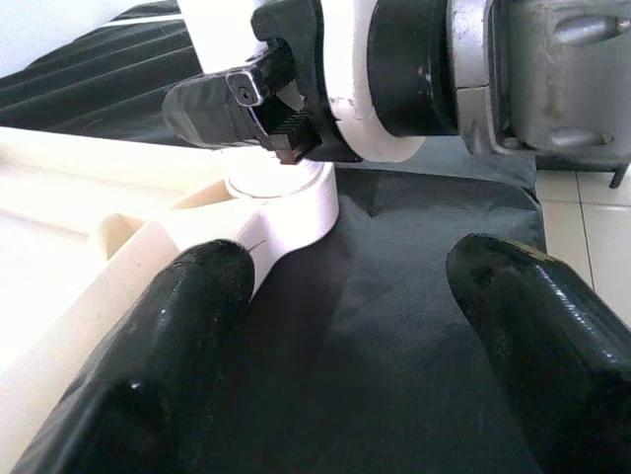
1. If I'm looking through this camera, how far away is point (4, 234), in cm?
That's 25.2cm.
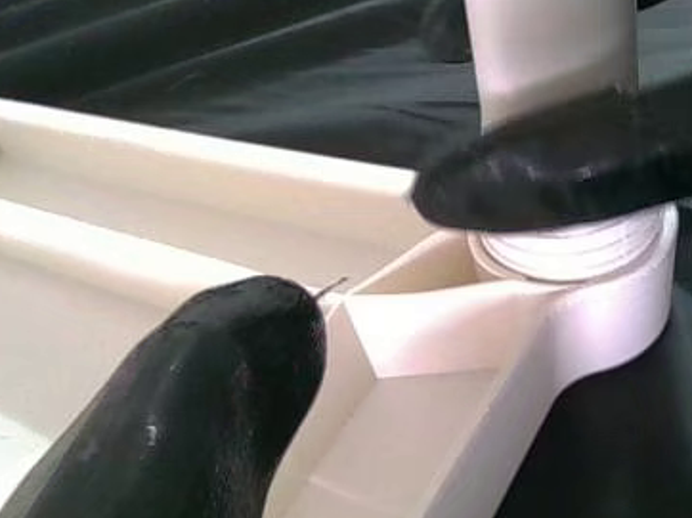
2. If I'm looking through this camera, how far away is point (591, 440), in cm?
That's 19.0cm.
